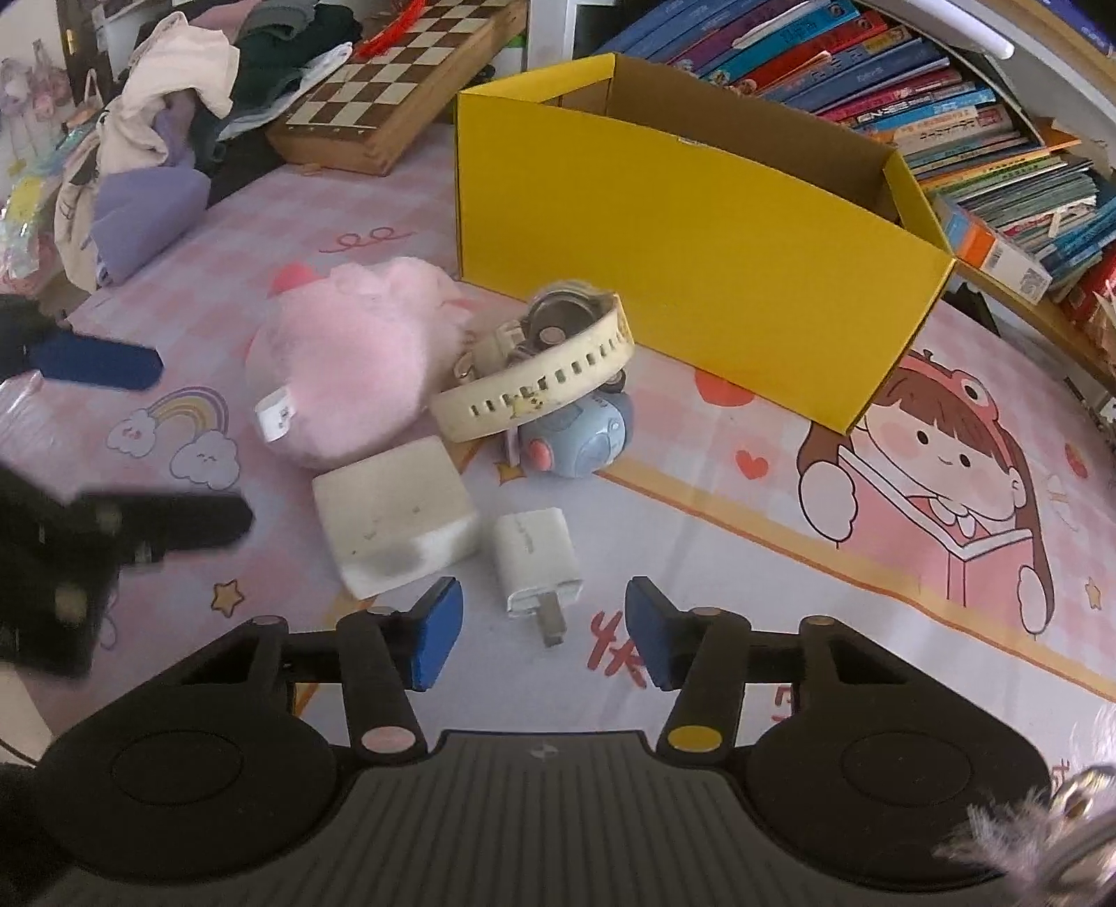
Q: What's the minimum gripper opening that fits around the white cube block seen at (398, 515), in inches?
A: Around 2.1in across.
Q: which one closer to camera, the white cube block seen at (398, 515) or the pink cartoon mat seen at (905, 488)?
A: The white cube block sits closer.
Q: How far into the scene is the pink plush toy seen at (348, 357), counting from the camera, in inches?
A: Close to 6.5in.
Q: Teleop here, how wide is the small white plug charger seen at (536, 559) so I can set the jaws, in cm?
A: About 2.6cm across.
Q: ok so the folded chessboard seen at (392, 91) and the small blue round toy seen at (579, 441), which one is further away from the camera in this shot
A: The folded chessboard lies farther out.
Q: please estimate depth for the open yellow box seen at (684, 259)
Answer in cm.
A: I'd estimate 22.0cm.
